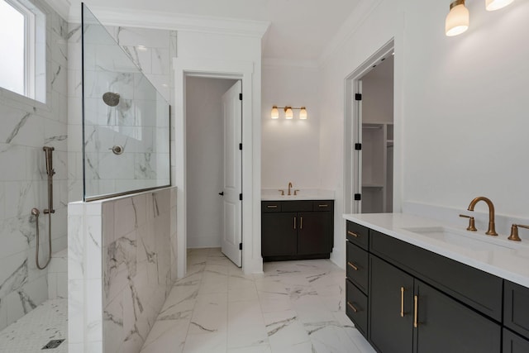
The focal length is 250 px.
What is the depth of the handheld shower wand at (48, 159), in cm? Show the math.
Endpoints: (48, 146), (49, 176)
Real size ≈ 26.6 cm
Size in pixels = √((49 − 48)² + (176 − 146)²) = 30 px
Distance from the camera = focal length × real size ÷ size in pixels = 250 × 26.6 ÷ 30 = 221.7 cm
